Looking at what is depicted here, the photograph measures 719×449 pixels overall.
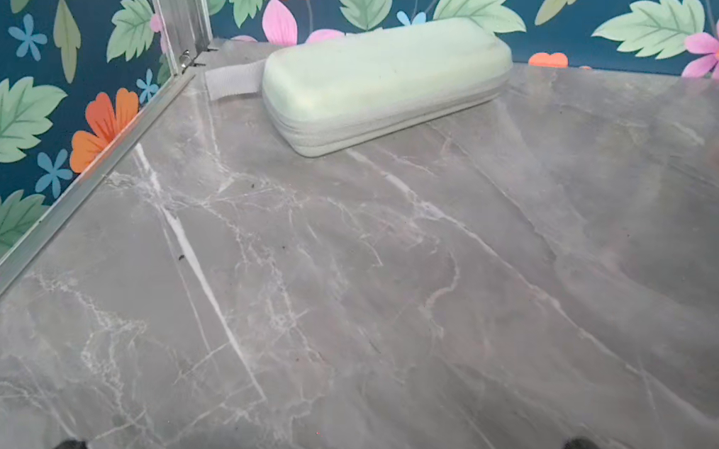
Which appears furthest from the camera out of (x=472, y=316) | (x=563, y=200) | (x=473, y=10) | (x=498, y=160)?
(x=473, y=10)

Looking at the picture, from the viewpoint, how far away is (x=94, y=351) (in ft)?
0.690

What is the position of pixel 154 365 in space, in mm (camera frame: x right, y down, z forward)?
(-91, 57, 207)

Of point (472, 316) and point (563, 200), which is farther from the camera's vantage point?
point (563, 200)

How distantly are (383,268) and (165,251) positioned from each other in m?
0.117

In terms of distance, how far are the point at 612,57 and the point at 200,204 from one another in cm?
36.5

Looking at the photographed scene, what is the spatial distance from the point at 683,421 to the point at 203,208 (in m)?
0.244

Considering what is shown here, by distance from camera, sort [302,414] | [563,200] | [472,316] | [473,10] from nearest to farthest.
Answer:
[302,414], [472,316], [563,200], [473,10]

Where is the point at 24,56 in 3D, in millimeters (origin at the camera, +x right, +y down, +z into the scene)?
(-231, -109, 307)

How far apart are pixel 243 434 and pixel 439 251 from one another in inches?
4.99

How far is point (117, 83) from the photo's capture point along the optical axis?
0.401 meters

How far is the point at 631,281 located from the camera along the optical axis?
0.244 m

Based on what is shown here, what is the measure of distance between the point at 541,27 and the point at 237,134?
0.276m

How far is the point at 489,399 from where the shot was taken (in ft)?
0.659

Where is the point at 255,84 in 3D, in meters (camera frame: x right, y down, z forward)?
(-0.077, -0.096, 0.337)

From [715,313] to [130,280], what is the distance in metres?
0.280

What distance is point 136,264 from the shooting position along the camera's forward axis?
0.245 meters

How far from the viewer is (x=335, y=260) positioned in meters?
0.249

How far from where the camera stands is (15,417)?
0.189m

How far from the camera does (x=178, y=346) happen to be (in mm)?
213

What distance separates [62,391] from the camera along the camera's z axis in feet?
0.649

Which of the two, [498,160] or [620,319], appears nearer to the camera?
[620,319]

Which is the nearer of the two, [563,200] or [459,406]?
[459,406]
